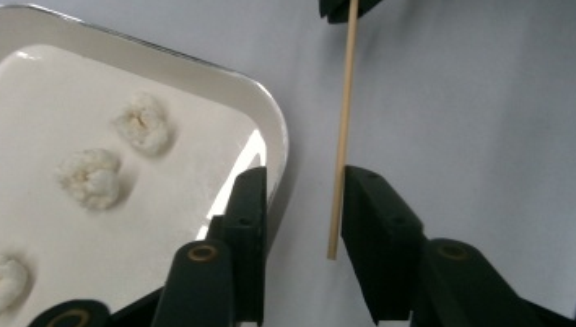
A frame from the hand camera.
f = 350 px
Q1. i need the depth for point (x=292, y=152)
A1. around 144 mm

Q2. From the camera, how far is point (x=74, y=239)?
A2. around 133 mm

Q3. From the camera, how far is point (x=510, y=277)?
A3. around 130 mm

